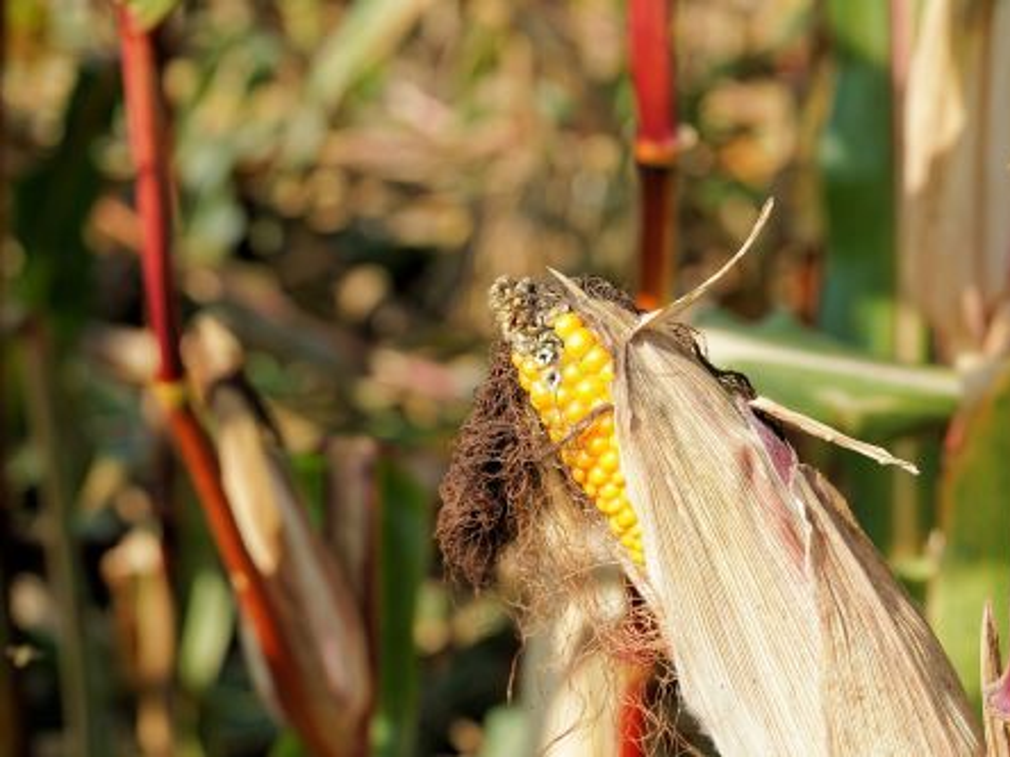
Say the depth of the red-tinted stalk at (171,367). Around 1.20 m
Hey, which is nearer the camera, the corn leaf at (833,378) or the corn cob at (572,403)? The corn cob
How far is the spot at pixel (744,419) from where the picture was taken? Around 0.91 m
